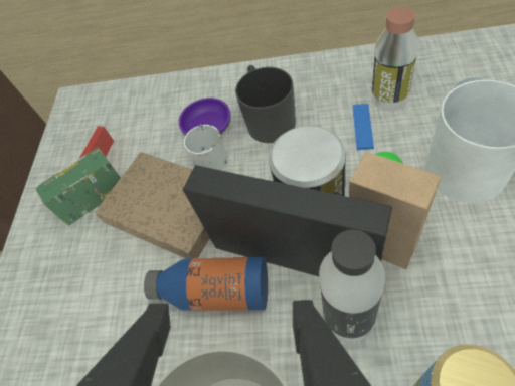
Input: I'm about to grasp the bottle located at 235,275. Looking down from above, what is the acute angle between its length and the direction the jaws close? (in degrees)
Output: 4 degrees.
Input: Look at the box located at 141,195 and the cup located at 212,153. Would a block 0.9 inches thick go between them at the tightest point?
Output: No.
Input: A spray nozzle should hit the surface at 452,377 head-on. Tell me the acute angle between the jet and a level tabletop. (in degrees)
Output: 90 degrees.
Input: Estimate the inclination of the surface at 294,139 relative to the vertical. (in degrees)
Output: 90 degrees.
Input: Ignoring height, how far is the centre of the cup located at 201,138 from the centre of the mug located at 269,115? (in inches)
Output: 3.8 inches.
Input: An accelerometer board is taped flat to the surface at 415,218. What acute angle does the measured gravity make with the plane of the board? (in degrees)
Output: 0 degrees.
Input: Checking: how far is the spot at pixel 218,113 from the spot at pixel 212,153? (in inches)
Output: 4.3 inches.
